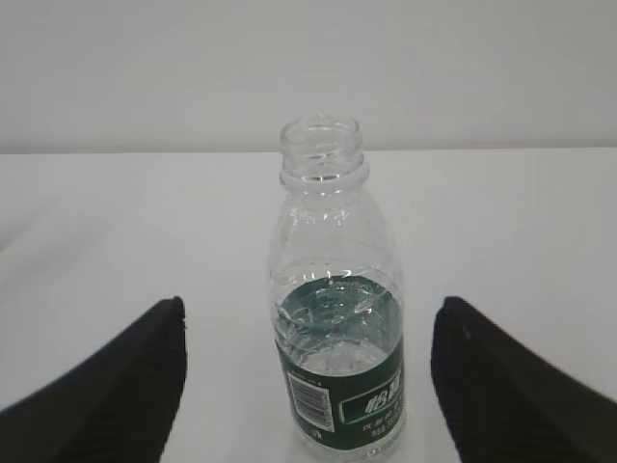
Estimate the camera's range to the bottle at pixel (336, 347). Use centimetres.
about 19.2 cm
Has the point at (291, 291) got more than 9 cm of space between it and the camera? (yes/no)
yes
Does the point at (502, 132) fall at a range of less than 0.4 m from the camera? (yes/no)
no
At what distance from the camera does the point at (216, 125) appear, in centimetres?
about 55.5 cm
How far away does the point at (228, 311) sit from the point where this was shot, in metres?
about 0.337 m
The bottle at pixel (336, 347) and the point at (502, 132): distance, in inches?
about 15.9 in
